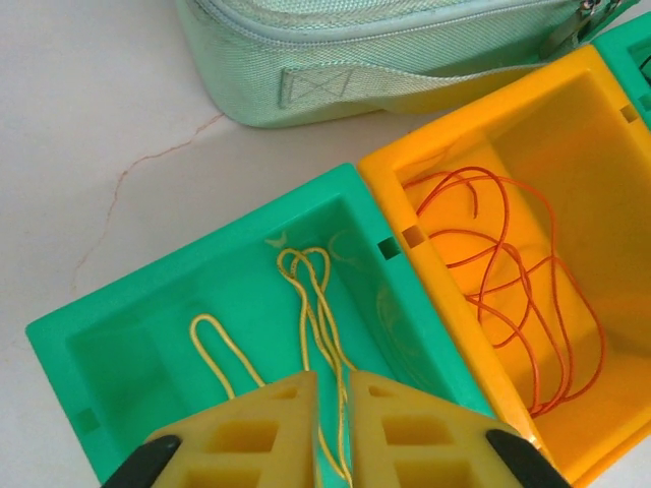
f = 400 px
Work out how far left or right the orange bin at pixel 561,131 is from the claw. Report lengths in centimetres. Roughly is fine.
It's 11 cm right.
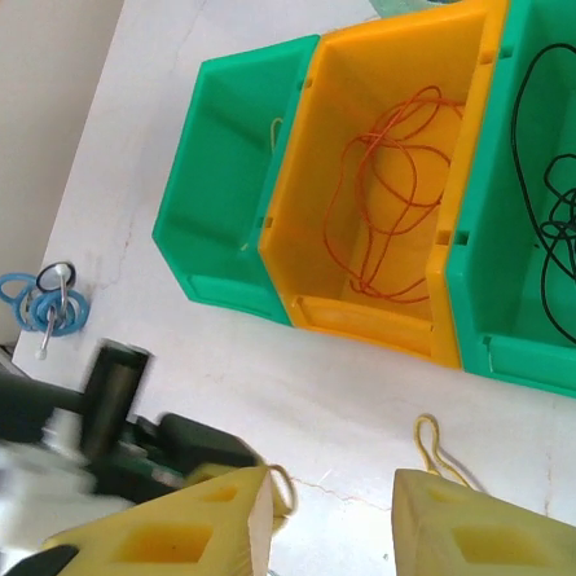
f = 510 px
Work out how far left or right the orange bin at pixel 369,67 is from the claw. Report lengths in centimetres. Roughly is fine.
It's 2 cm right.
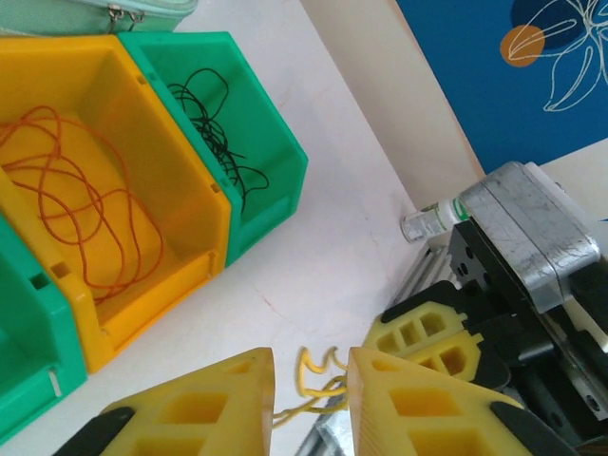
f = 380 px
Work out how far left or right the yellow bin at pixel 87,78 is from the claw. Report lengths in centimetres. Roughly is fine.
It's 15 cm left.
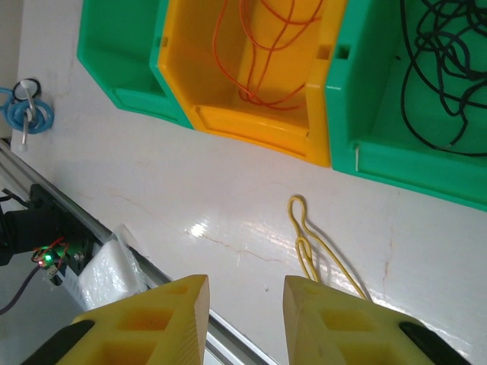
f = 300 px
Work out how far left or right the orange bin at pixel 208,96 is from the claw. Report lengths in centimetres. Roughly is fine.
It's 3 cm left.
